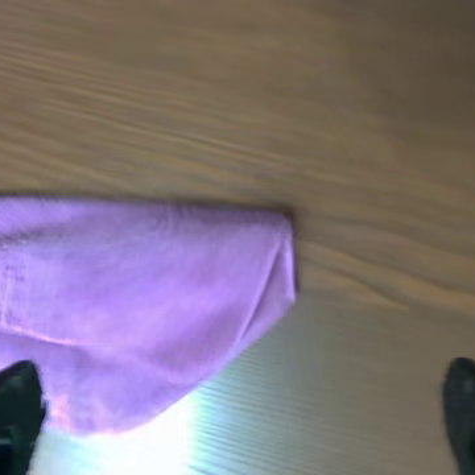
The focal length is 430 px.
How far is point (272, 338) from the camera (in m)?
0.310
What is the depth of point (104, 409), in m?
0.331
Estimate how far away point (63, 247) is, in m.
0.327
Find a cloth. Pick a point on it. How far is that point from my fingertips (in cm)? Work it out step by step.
Where the fingertips would meet: at (235, 392), depth ≈ 9.5 cm
Cloth: at (124, 292), depth ≈ 32.2 cm
Ahead = object depth − fingertip depth = 32.2 − 9.5 = 22.7 cm
Right of the fingertips ≈ -8.4 cm
Down from the fingertips ≈ 0.8 cm
Total distance = √(ahead² + right² + down²) = √(22.7² + (-8.4)² + 0.8²) = 24.2 cm
